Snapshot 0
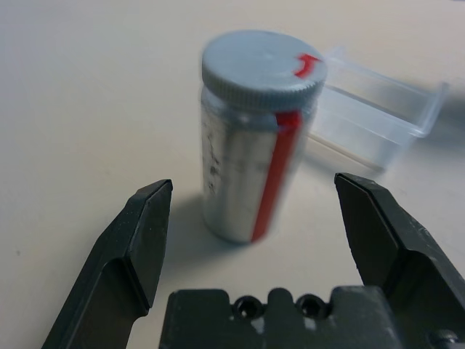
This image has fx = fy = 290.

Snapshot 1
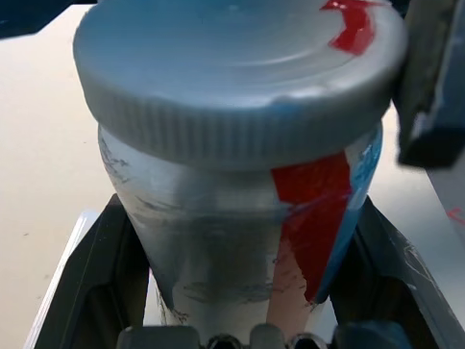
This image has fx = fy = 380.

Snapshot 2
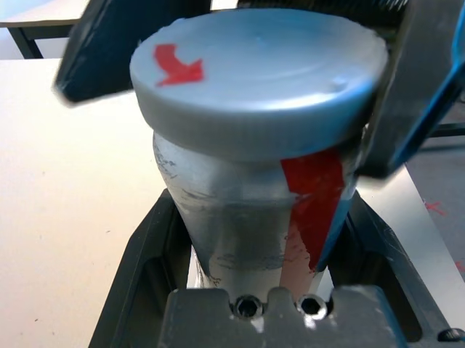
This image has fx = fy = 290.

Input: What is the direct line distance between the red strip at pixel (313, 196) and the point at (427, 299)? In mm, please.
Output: 38 millimeters.
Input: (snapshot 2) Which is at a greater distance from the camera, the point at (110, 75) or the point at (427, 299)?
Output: The point at (110, 75).
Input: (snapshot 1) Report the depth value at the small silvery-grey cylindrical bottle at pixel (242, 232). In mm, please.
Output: 68 millimeters.
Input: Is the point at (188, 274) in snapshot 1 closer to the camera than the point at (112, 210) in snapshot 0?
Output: Yes.
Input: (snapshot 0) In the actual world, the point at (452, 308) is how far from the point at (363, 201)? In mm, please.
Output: 41 millimeters.
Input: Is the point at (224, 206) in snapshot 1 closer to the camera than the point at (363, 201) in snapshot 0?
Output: Yes.
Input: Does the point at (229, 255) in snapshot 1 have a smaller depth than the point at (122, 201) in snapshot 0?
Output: Yes.
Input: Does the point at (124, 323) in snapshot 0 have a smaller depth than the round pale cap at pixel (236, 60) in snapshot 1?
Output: No.
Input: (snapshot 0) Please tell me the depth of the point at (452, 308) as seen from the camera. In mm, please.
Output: 66 millimeters.
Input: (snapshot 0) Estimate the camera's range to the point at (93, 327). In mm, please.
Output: 67 millimeters.
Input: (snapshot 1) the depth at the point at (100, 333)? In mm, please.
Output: 80 millimeters.
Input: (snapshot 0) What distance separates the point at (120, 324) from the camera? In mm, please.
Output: 79 millimeters.
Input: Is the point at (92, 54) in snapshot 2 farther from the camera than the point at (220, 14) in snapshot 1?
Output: Yes.
